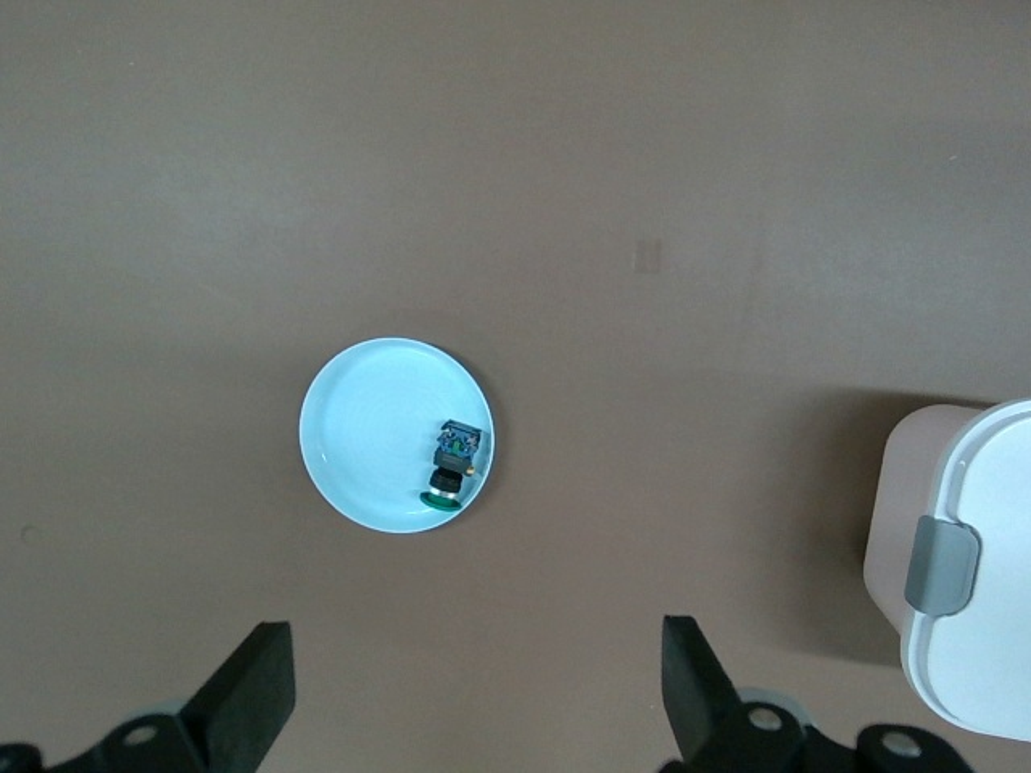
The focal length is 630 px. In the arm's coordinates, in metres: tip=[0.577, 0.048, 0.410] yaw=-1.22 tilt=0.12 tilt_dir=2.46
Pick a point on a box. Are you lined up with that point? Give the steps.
Box: at (983, 612)
Where the gripper would land: (556, 393)
Gap right in the image ≈ 0.300 m
Gap up in the image ≈ -0.134 m
Image right, in the arm's axes = (cos(yaw), sin(yaw)) = (cos(-1.22), sin(-1.22)) = (0.344, -0.939)
Image up, in the arm's axes = (-sin(yaw), cos(yaw)) = (0.939, 0.344)
Move = gap right × image right + gap up × image up = 0.300 × (0.344, -0.939) + (-0.134) × (0.939, 0.344) = (-0.023, -0.328) m
Goal = tip + move = (0.577, 0.048) + (-0.023, -0.328) = (0.554, -0.280) m
Length of the move = √((-0.023)² + (-0.328)²) = 0.329 m
Lined up (within 0.02 m)? 0.329 ≥ 0.02, so no
